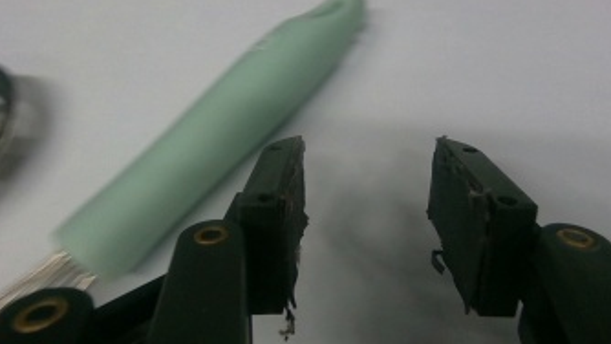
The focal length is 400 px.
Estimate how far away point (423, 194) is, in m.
0.121
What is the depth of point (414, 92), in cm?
13.9
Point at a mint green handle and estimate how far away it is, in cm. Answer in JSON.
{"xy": [112, 231], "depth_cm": 12.5}
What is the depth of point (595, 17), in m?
0.142
